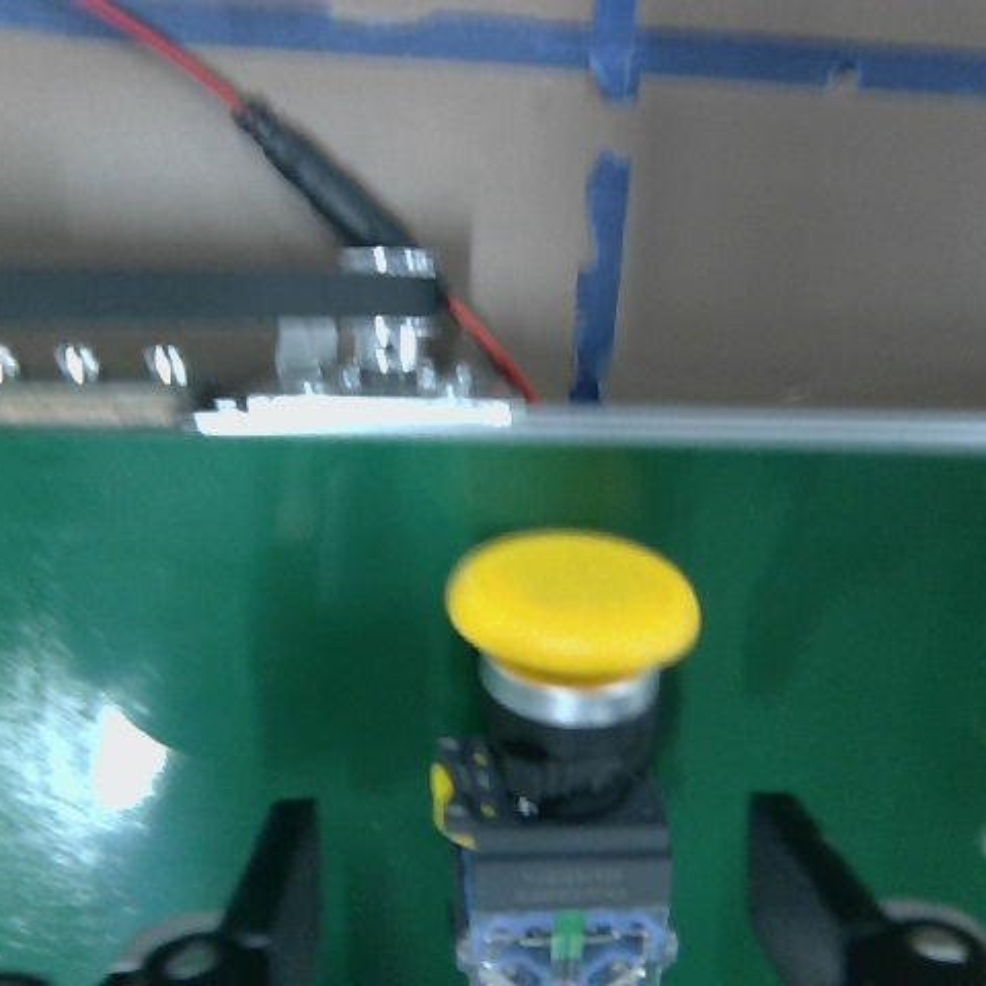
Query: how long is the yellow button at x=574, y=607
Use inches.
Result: 1.7 inches
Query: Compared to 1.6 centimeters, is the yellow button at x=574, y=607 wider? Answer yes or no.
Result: Yes
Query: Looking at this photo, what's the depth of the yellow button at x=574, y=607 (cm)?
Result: 15.6 centimeters
